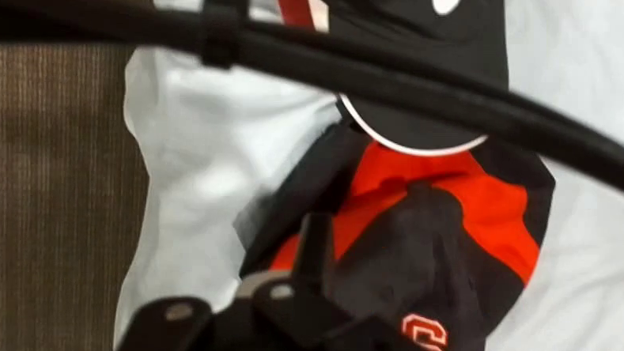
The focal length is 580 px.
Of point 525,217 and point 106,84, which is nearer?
point 525,217

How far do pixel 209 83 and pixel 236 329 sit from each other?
0.959ft

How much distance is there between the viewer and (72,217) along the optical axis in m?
1.229

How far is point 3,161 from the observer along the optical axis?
1189mm

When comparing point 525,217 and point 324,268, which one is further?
point 525,217

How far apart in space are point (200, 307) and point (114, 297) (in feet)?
4.124

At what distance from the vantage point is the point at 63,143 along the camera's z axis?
1194 mm

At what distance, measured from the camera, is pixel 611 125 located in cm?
42.1

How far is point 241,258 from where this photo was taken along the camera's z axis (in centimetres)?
39.4

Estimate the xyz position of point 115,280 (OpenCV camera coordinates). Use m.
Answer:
(-0.404, 0.219, 1.274)

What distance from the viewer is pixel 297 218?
34.5 centimetres

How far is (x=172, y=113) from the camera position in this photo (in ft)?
1.290

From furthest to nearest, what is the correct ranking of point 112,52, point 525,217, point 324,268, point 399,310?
point 112,52 > point 525,217 > point 399,310 > point 324,268

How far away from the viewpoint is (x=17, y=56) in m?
1.149

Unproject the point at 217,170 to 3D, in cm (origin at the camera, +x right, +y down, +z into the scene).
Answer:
(-6.0, -0.3, 38.7)

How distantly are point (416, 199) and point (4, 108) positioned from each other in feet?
3.468

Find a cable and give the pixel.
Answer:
[382,74]

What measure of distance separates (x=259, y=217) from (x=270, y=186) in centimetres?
2.2
